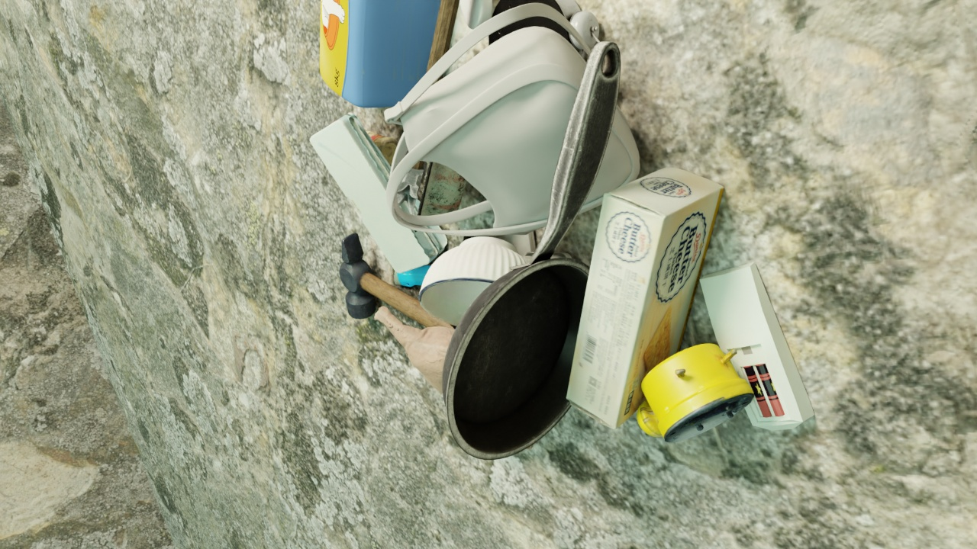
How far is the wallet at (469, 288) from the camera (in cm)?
77.2
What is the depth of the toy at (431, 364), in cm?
76.4
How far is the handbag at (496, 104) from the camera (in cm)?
60.4
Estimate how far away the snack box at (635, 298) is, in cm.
60.6
